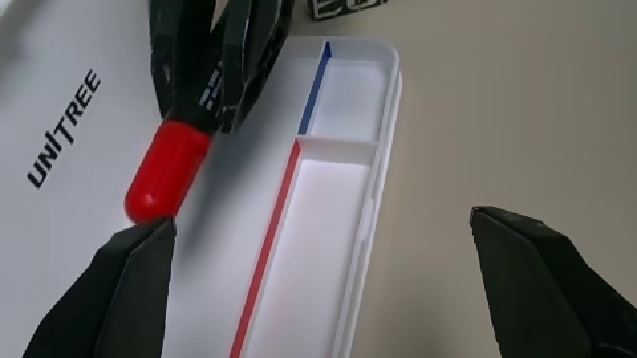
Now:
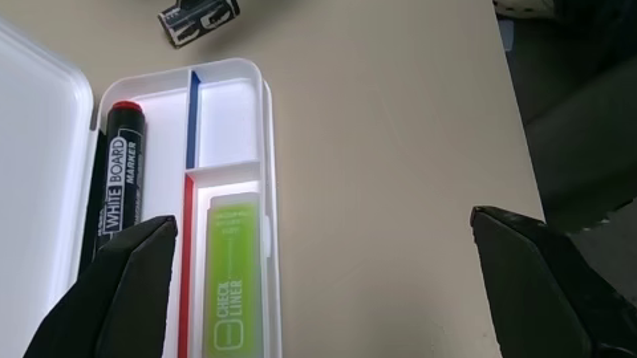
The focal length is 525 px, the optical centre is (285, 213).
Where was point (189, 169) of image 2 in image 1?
[300, 134]
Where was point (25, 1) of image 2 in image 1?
out of view
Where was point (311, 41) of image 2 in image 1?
[457, 40]
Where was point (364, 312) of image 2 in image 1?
[455, 328]
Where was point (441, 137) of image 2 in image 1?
[585, 165]
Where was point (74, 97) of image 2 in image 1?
hidden
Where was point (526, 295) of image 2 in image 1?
on the gripper
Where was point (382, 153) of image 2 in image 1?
[513, 167]
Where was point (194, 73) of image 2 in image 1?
[328, 45]
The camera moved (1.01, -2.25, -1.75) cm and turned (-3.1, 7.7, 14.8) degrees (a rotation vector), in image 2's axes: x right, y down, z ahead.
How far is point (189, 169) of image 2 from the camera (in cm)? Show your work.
Match in image 1: (300, 134)
Lens distortion: small
Corrected for the turn = (300, 134) rotated by (3.1, -7.7, -14.8) degrees = (205, 112)
Shift in y = 112 − 169 = -57 px
Pixels from centre = 112 − 213 = -101 px
Depth = (focal length × move down − pixels from centre × move ahead) / shift = (525 × (-2.25) − (-101) × (-1.75)) / (-57) = (-1181.25 − 176.75) / (-57) = -1358 / (-57) = 23.8 cm
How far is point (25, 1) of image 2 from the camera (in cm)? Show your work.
Match in image 1: out of view, so can't triangulate
Estimated depth ≈ 33.5 cm
